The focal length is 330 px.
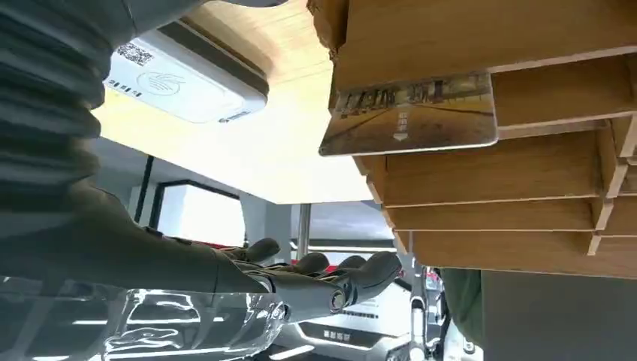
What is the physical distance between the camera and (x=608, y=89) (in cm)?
11.3

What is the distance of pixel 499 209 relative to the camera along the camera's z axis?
18.1 cm

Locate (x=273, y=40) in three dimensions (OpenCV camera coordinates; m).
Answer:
(-0.032, -0.099, 0.225)

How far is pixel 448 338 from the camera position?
5.966 feet

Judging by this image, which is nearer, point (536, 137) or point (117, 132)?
point (536, 137)

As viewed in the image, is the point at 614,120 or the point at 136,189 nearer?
the point at 614,120

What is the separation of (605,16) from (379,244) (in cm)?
767.5

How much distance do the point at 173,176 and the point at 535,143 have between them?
3.653 metres

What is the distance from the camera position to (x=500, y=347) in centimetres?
25.8

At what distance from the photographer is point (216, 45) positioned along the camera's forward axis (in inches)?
8.78

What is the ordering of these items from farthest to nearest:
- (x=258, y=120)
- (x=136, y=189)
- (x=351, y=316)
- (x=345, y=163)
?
(x=351, y=316), (x=136, y=189), (x=345, y=163), (x=258, y=120)

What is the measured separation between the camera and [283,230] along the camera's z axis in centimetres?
157.1

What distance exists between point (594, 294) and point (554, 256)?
97mm

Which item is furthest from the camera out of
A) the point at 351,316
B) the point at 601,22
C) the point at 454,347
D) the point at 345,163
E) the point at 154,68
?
the point at 351,316

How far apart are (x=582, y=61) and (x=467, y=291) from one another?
721 mm

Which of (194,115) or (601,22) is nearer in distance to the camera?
(601,22)

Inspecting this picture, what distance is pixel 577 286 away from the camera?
9.68 inches

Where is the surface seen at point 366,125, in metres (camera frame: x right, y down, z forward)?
(0.016, -0.020, 0.111)

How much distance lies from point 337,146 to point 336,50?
56 mm

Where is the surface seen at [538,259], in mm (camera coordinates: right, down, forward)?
(128, 44, 188)

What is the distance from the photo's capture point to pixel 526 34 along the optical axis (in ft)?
0.345

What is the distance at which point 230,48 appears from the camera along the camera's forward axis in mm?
234
